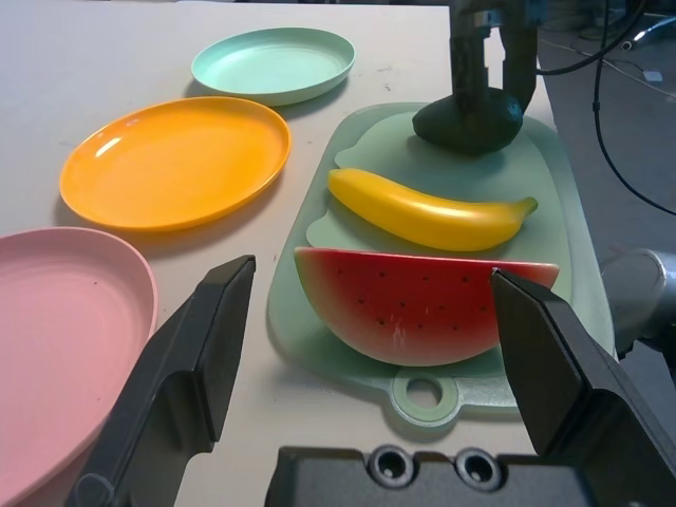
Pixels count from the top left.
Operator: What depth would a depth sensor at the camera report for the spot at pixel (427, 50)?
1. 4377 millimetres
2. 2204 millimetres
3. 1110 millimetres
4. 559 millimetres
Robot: 4
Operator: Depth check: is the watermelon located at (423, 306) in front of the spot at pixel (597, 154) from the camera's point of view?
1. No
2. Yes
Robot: 2
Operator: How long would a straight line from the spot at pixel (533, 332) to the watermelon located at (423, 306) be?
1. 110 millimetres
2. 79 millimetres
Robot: 1
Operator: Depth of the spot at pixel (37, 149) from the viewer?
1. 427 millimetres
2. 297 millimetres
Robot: 1
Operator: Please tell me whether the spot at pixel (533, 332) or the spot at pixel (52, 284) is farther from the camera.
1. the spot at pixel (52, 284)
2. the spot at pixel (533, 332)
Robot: 1
